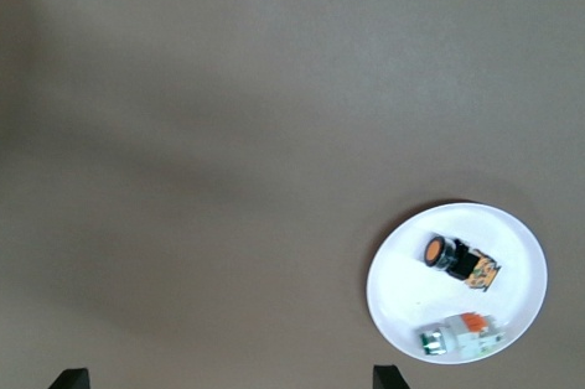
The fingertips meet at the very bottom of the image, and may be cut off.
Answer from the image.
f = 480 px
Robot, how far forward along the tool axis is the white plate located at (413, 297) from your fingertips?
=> 35.0 cm
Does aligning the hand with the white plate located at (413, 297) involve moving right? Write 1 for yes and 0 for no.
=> 1
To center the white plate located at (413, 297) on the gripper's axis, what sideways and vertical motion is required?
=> right: 17.8 cm, then down: 8.7 cm
